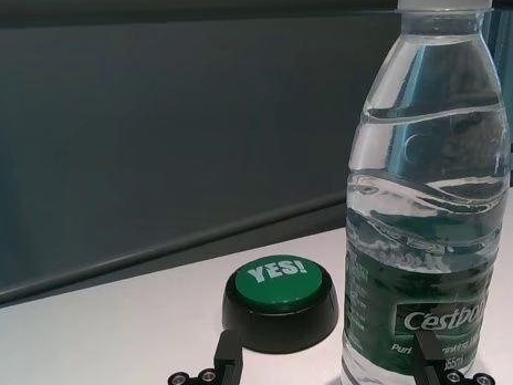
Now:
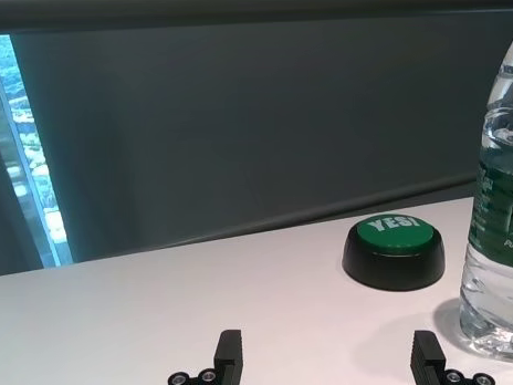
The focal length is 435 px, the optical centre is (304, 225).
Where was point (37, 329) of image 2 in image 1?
out of view
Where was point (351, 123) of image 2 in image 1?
[262, 131]
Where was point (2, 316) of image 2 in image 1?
out of view
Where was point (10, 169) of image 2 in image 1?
out of view
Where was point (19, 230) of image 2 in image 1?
out of view
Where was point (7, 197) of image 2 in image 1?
out of view
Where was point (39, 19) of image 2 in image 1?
out of view
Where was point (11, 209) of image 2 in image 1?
out of view
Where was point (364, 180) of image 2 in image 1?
[281, 191]
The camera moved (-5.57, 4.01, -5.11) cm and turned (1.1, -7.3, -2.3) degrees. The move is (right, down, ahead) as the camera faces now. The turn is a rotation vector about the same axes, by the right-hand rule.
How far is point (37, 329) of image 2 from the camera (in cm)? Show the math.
Same point in image 1: out of view, so can't triangulate
Estimated depth: about 31.5 cm
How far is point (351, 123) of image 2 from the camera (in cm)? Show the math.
Same point in image 1: (262, 131)
Lens distortion: small
Without the rotation = (262, 131) rotated by (-1.1, 7.3, 2.3) degrees = (321, 140)
Parallax in x = 321 - 351 = -30 px
Pixels from centre = 321 - 304 = 17 px
Depth = (focal length * move right - pixels from centre * move ahead) / parallax = (435 * (-5.57) - 17 * (-5.11)) / (-30) = (-2422.95 - (-86.87)) / (-30) = -2336.08 / (-30) = 77.9 cm
